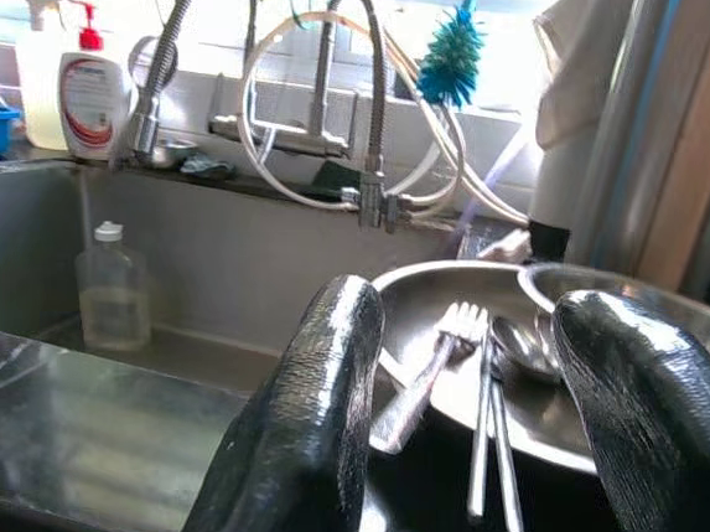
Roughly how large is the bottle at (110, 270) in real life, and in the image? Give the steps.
Real span ≈ 17.0 cm
Endpoints: (107, 221), (117, 349)
Apparent span = √((117 − 107)² + (349 − 221)²) = 128 px
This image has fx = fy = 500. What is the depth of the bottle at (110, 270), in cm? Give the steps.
Distance = focal length × real span ÷ apparent span = 500 × 17.0 ÷ 128 = 66.4 cm
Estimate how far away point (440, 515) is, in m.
0.162
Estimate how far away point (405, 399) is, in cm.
17.4
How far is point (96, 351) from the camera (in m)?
0.652
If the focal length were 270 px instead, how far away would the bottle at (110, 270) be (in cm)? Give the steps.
Distance = focal length × real span ÷ apparent span = 270 × 17.0 ÷ 128 = 35.9 cm
